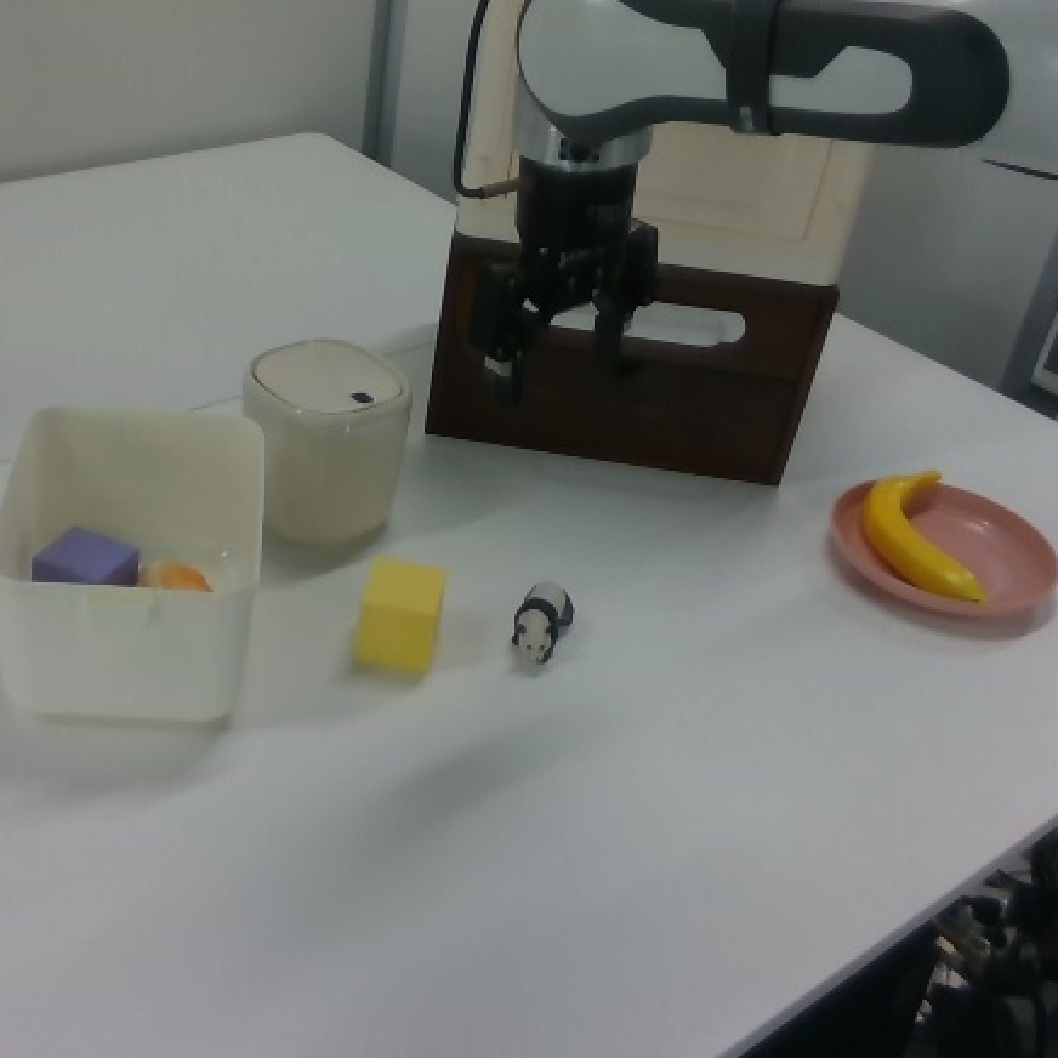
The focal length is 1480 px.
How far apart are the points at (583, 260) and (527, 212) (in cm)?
5.6
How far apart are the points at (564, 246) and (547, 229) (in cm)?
1.5
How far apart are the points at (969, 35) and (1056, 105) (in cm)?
4.7
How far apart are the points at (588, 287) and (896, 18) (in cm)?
35.4
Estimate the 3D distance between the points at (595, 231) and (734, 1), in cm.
24.4
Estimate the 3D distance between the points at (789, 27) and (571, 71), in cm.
11.4
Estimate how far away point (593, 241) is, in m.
0.92
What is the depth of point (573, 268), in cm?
95.8
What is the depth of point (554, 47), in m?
0.74
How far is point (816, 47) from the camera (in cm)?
66.2
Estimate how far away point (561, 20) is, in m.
0.73
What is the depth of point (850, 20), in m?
0.65
